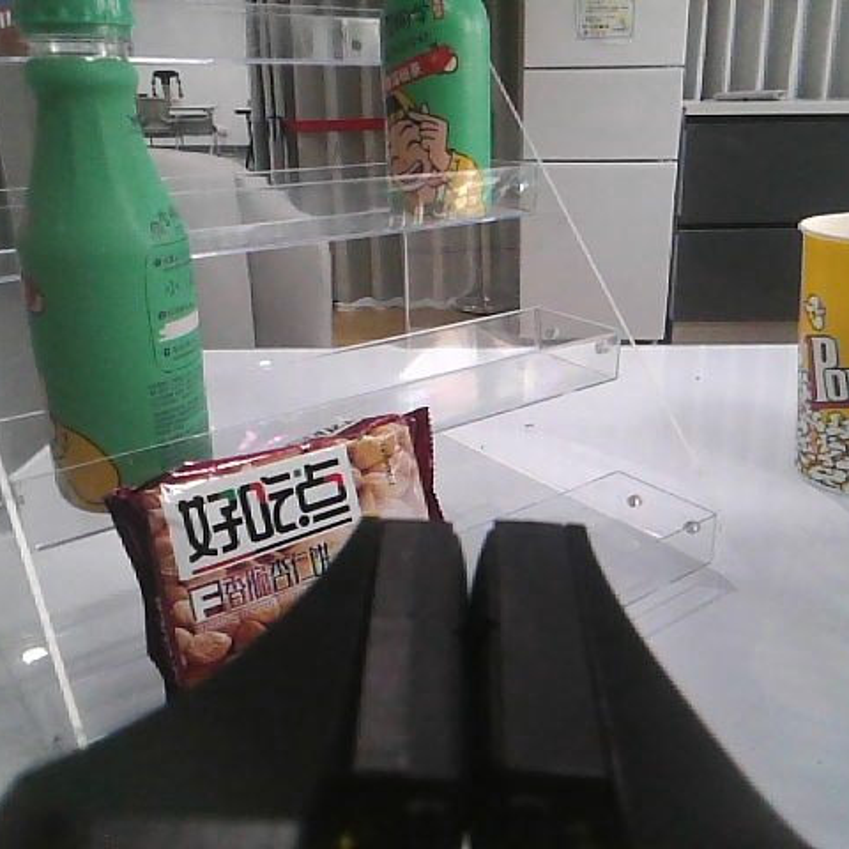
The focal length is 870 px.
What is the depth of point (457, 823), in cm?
7.0
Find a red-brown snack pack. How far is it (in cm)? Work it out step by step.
Location: (227, 538)
Opposite edges: (142, 588), (437, 506)
Apparent size = sqrt((437 - 142)^2 + (588 - 506)^2) = 306 px
Physical size ≈ 13.0 cm
Distance from the camera = focal length * physical size / apparent size = 870 * 13.0 / 306 = 37.0 cm
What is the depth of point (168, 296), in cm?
35.0
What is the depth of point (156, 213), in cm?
34.5
